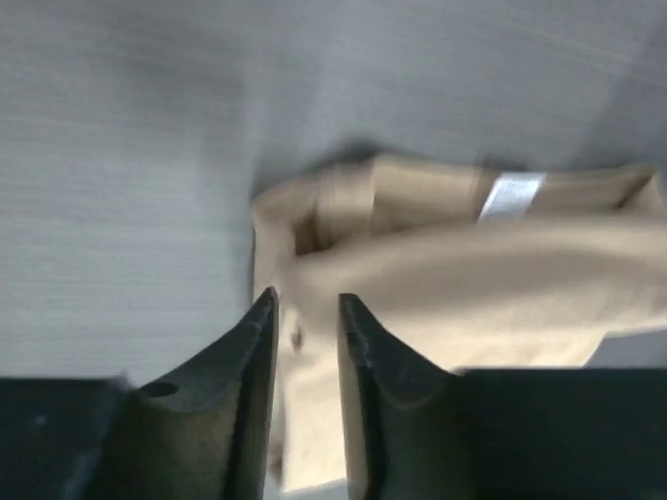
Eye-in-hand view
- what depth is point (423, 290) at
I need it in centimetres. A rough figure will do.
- 19 centimetres
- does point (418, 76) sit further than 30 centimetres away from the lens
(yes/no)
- No
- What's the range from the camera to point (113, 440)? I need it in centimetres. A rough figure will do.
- 3 centimetres
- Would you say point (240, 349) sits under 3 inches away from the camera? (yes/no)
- No
